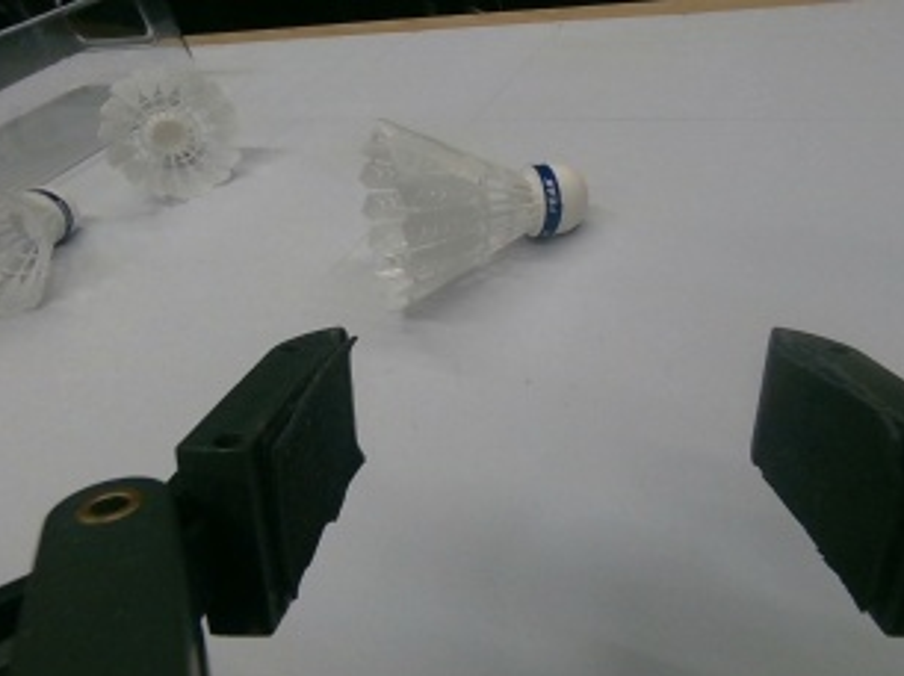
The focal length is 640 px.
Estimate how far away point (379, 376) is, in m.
0.201
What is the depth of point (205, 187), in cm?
33.1
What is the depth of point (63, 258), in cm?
29.9
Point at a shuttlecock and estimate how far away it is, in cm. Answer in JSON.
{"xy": [166, 110], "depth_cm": 31.6}
